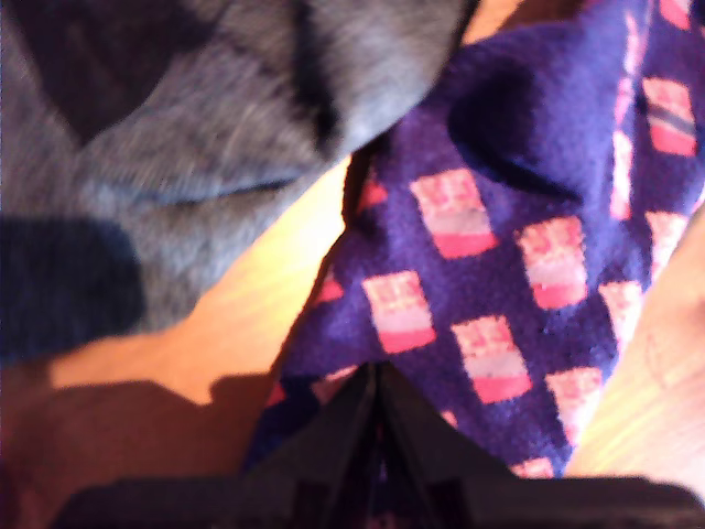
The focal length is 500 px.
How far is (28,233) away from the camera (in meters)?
0.106

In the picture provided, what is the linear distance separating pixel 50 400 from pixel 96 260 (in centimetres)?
3.4

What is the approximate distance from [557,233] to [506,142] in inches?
1.07

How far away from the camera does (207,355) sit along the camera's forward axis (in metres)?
0.123

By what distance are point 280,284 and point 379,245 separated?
0.090 feet

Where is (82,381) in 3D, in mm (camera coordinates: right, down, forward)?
(-65, 25, 116)

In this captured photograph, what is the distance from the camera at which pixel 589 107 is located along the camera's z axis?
0.120m

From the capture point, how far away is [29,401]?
0.370ft

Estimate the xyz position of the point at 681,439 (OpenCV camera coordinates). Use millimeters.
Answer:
(105, 55, 167)

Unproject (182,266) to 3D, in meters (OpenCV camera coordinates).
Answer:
(-0.041, -0.002, 0.113)

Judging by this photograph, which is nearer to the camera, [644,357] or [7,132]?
[7,132]

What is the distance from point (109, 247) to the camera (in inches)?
4.35

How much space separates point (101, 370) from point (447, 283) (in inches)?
3.34

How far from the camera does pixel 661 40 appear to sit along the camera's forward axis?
14.0 centimetres

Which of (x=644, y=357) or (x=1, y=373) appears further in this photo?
(x=644, y=357)

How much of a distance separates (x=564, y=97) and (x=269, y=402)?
0.101 meters

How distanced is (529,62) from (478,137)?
2.0cm

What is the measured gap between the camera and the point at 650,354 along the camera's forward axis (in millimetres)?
160

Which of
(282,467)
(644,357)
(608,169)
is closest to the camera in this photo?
(282,467)

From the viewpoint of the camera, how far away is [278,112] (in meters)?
0.109

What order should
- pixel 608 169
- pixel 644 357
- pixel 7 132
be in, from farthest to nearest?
pixel 644 357 > pixel 608 169 > pixel 7 132

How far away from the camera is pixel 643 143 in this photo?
0.137 m
